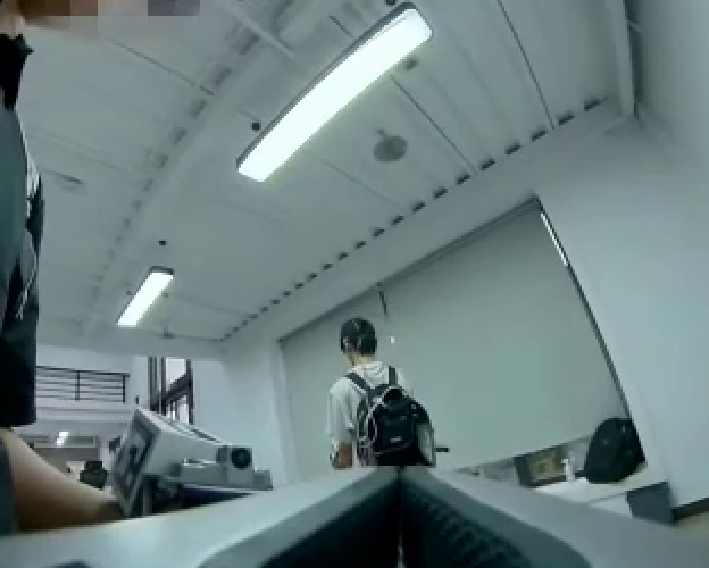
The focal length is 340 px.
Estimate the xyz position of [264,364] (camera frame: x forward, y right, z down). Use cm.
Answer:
(434.2, -115.9, 102.2)

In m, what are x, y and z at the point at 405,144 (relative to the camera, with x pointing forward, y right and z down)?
(1.917, 0.283, -0.813)

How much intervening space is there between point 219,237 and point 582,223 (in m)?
2.914

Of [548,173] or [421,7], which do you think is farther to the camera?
[548,173]

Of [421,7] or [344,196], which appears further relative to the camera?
[344,196]

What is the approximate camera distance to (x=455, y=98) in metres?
2.045

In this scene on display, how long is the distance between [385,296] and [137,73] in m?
2.737

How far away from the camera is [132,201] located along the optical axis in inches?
91.29

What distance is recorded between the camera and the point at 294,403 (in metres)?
4.148

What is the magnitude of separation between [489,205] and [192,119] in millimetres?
2261

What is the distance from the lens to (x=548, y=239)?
8.197 ft

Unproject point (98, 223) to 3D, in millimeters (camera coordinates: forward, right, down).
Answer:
(2414, -1990, -476)

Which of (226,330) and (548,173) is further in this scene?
(226,330)

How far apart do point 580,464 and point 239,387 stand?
417.8 centimetres

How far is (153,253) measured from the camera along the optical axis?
9.444 feet

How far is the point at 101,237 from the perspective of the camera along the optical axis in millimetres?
2554

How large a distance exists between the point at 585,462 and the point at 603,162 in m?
2.215

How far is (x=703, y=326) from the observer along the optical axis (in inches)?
59.84

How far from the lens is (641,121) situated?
6.423ft

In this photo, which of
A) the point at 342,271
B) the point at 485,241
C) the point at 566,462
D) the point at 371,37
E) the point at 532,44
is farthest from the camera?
the point at 342,271

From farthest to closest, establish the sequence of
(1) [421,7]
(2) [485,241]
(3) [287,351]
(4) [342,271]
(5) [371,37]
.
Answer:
1. (3) [287,351]
2. (4) [342,271]
3. (2) [485,241]
4. (1) [421,7]
5. (5) [371,37]

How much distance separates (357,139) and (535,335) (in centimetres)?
196.3

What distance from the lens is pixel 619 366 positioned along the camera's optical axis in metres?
1.847
